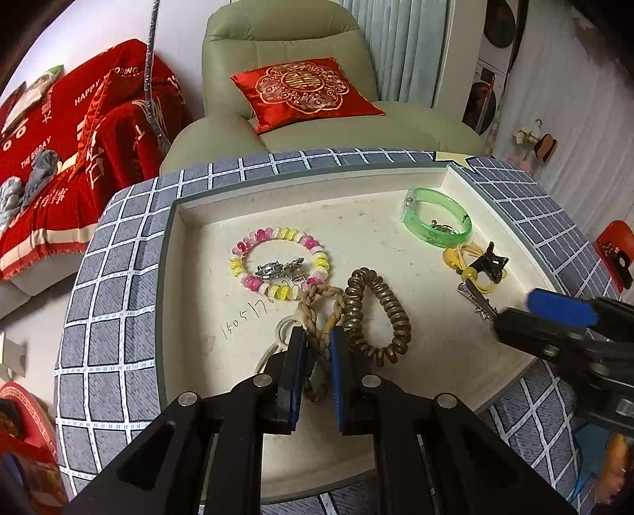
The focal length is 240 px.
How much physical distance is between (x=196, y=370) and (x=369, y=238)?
0.16m

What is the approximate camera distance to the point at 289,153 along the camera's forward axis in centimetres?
28.9

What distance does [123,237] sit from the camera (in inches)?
7.47

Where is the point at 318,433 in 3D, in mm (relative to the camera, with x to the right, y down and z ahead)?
(-1, 86, 109)

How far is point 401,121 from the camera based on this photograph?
0.65 meters

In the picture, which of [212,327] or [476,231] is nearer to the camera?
[212,327]

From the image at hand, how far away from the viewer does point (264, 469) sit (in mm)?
94

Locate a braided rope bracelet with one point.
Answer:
(317,313)

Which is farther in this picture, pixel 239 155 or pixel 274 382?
pixel 239 155

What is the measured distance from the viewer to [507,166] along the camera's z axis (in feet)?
1.17

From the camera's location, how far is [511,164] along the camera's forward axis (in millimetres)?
374

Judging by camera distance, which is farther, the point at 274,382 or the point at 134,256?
the point at 134,256

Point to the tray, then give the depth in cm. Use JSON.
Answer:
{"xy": [174, 277], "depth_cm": 14.6}

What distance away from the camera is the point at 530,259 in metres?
0.16

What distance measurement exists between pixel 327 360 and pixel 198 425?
0.08 meters

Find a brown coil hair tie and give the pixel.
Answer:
(377, 313)

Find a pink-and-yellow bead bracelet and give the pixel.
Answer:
(279, 262)

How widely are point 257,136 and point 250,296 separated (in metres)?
0.58

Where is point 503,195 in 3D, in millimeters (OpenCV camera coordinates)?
(275, -114, 278)

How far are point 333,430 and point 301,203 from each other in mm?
183

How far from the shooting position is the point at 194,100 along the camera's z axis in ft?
3.24
